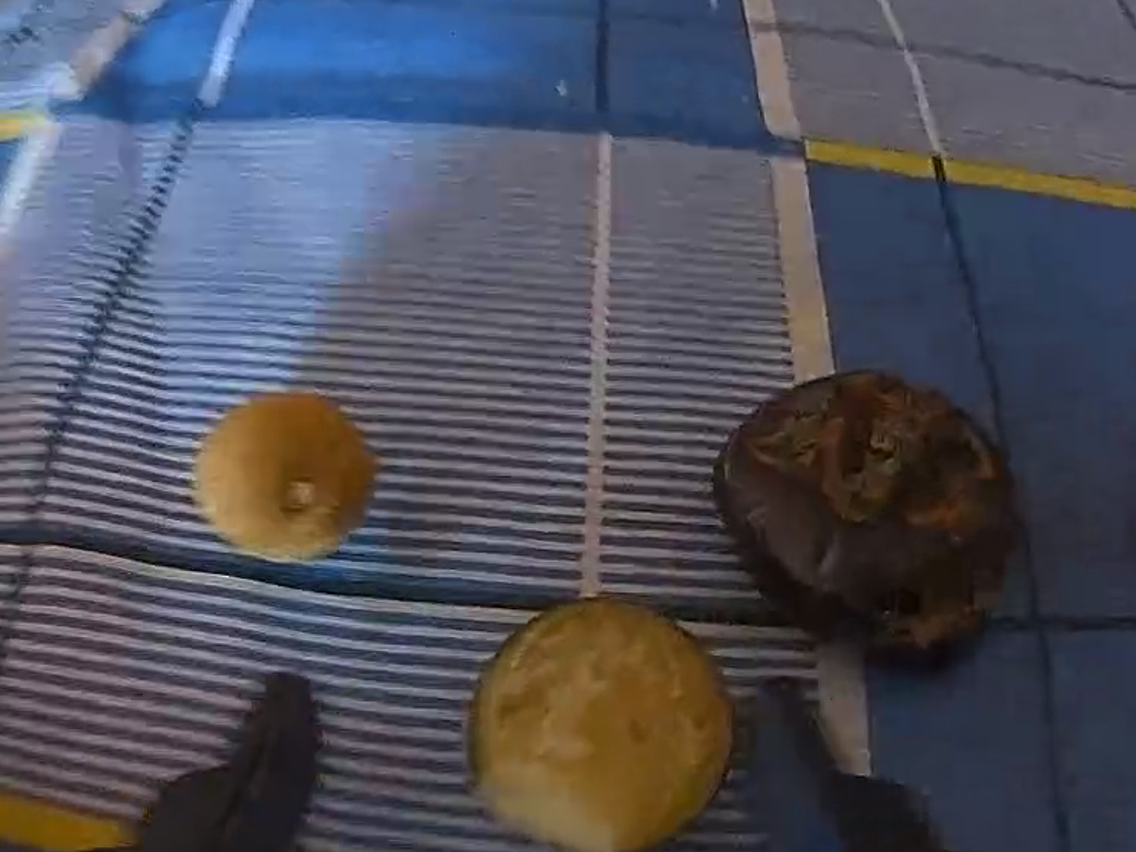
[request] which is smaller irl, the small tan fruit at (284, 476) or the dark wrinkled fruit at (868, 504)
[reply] the small tan fruit
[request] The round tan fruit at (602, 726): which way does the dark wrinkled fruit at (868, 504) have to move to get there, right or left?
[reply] left
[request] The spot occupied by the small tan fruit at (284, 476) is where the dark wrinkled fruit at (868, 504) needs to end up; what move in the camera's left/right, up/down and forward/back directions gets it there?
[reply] left 0.082m, up 0.004m and forward 0.005m
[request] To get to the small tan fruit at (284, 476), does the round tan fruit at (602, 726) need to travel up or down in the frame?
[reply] up
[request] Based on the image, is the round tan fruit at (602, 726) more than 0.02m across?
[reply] yes
